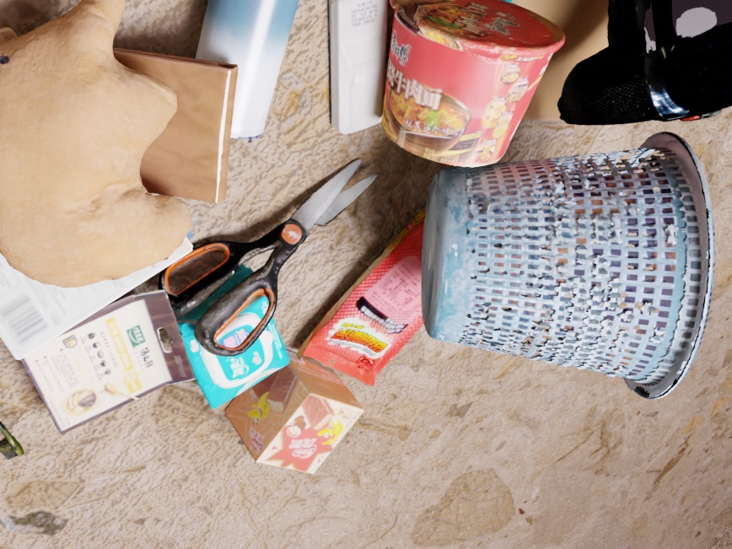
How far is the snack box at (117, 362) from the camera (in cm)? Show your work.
Edges: (36, 389), (179, 330)
Physical span ≈ 13.2 cm
Span in pixels = √((179 - 36)² + (389 - 330)²) = 155 px
Focal length ≈ 770 px
Depth = focal length · physical span / span in pixels = 770 · 13.2 / 155 = 65.6 cm
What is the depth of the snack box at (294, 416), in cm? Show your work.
Edges: (250, 454), (343, 383)
Physical span ≈ 12.3 cm
Span in pixels = √((343 - 250)² + (454 - 383)²) = 117 px
Depth = focal length · physical span / span in pixels = 770 · 12.3 / 117 = 80.9 cm
